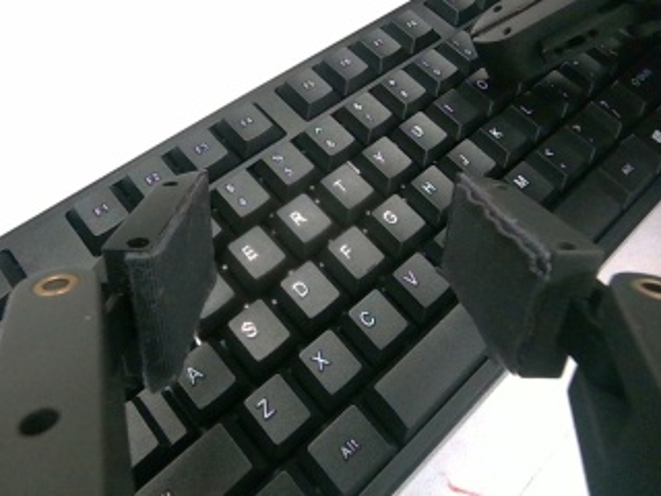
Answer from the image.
Depth estimate for pixel (385, 114), please.
[1] 387 mm
[2] 165 mm
[3] 253 mm
[4] 108 mm
-> 2
the depth at pixel (389, 420)?
[1] 1099 mm
[2] 254 mm
[3] 528 mm
[4] 122 mm
-> 4
Which has the larger depth value, pixel (257, 385) or pixel (279, 34)?
[1] pixel (279, 34)
[2] pixel (257, 385)
-> 1
How far do you reckon pixel (389, 420) is from pixel (300, 42)?
[1] 34 mm
[2] 99 mm
[3] 170 mm
[4] 58 mm
-> 3
depth from camera for pixel (27, 180)
[1] 157 mm
[2] 510 mm
[3] 283 mm
-> 1
Is it pixel (300, 42) or pixel (13, 296) that's farther from the camera?
[1] pixel (13, 296)
[2] pixel (300, 42)
-> 2
Tell me how far it is between pixel (27, 180) and pixel (257, 385).
[1] 117 mm
[2] 74 mm
[3] 48 mm
-> 1
